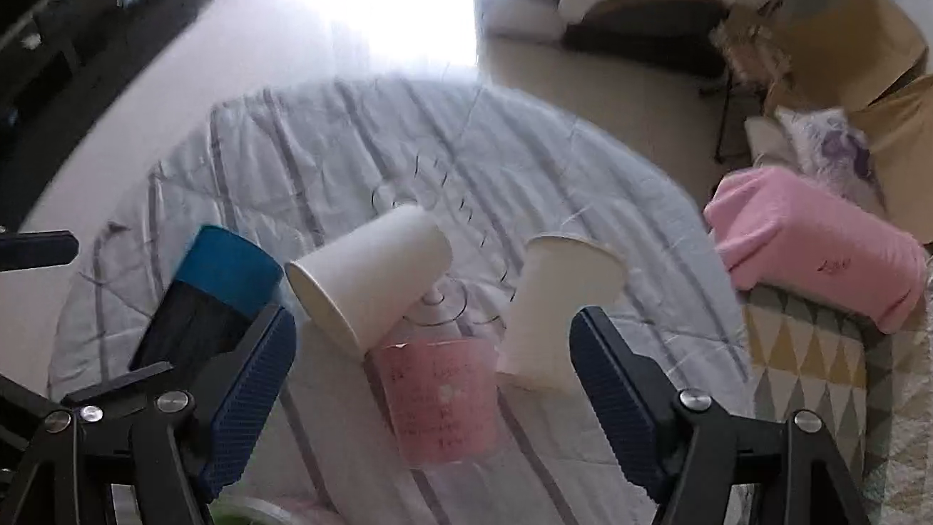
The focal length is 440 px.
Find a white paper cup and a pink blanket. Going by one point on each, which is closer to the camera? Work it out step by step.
White paper cup: pixel (361, 282), depth ≈ 23.0 cm
Pink blanket: pixel (781, 230), depth ≈ 55.6 cm
Depths: 23.0 < 55.6
Answer: white paper cup
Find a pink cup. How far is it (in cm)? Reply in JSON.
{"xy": [440, 389], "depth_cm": 20.6}
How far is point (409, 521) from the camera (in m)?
0.207
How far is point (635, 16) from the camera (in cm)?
141.1
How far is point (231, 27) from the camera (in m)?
1.600
